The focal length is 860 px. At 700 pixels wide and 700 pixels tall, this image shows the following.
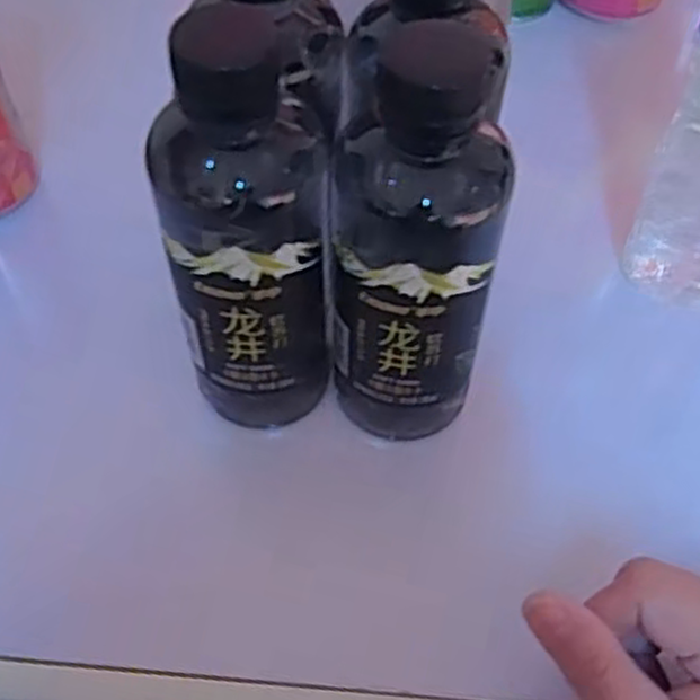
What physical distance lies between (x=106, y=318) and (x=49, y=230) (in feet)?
0.209

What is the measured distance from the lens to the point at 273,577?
619 millimetres

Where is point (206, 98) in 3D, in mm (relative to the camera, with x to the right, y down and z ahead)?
(-43, -72, 270)

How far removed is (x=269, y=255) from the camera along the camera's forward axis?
29.4cm

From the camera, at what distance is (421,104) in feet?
0.876

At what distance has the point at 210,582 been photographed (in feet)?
2.030

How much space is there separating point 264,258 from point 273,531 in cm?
36.5

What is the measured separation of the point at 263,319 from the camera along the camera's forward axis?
315 mm

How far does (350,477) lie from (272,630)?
13.0 centimetres

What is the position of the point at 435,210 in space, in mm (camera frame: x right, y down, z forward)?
(27, -42, 285)

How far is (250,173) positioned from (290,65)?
57mm

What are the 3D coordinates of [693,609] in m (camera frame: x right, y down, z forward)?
(0.099, 0.076, 0.241)

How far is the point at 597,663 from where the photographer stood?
0.242 meters

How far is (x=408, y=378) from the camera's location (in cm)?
33.2

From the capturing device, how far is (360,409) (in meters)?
0.367

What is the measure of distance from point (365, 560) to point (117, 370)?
0.222 metres

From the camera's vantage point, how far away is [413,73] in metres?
0.260
